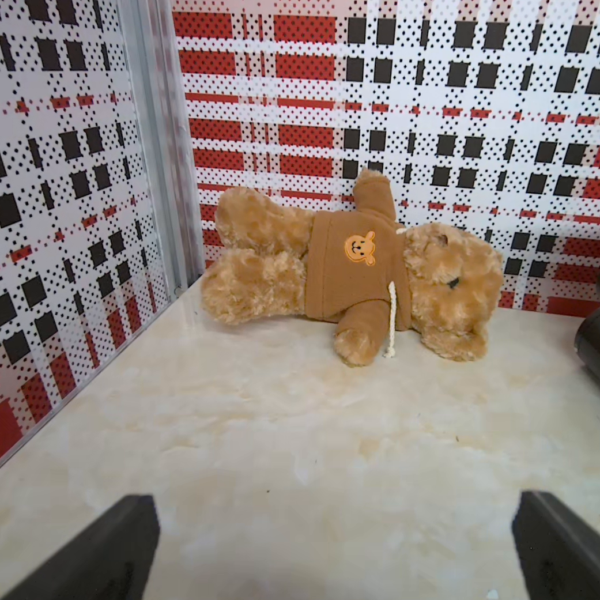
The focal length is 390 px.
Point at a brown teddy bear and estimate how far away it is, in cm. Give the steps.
Position in the image: (341, 267)
Opposite edges: (218, 231), (496, 302)
Span in the image = sqrt((496 - 218)^2 + (302 - 231)^2) = 287 px
Real span: about 28.1 cm
Depth = focal length * real span / span in the image = 390 * 28.1 / 287 = 38.2 cm
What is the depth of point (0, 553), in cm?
21.3
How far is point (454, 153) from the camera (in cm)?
45.4
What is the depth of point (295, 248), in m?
0.400
